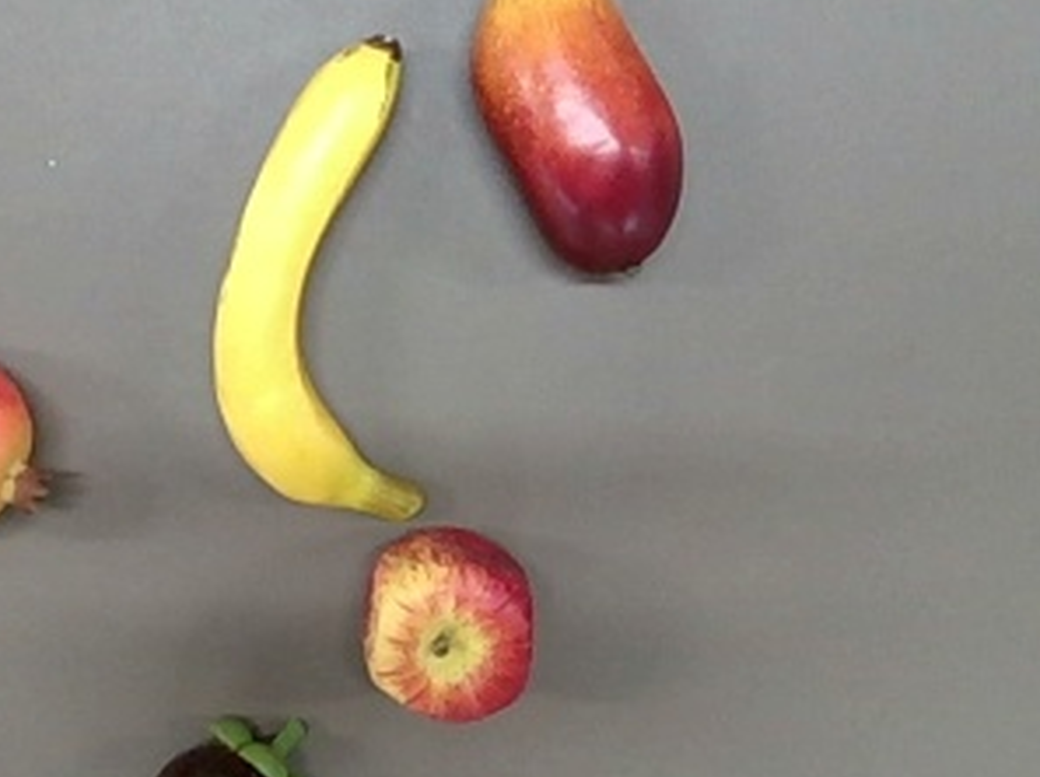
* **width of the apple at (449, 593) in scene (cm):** 6.1
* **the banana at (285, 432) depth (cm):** 52.7
